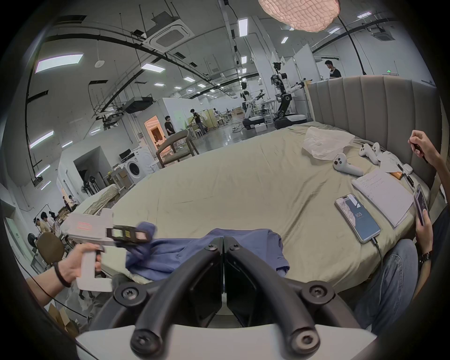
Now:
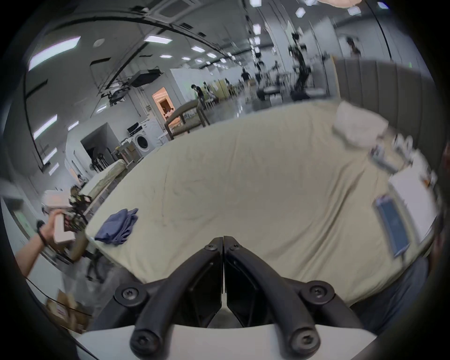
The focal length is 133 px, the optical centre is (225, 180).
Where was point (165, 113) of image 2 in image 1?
[156, 141]
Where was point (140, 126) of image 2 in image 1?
[132, 153]
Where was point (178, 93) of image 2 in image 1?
[169, 122]
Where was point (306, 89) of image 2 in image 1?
[288, 115]
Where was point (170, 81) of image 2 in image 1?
[162, 110]
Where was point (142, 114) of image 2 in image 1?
[134, 141]
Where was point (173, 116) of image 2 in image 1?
[164, 144]
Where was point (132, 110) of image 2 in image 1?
[125, 136]
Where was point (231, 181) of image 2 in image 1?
[213, 200]
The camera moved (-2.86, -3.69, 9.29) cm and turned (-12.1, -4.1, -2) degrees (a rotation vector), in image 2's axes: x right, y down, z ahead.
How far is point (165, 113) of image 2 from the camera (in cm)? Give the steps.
Same point in image 1: (156, 141)
Lens distortion: too large to triangulate
Depth ~ 700.9 cm
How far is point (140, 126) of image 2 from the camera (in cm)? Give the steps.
Same point in image 1: (132, 153)
Lens distortion: too large to triangulate
Depth ~ 248.7 cm
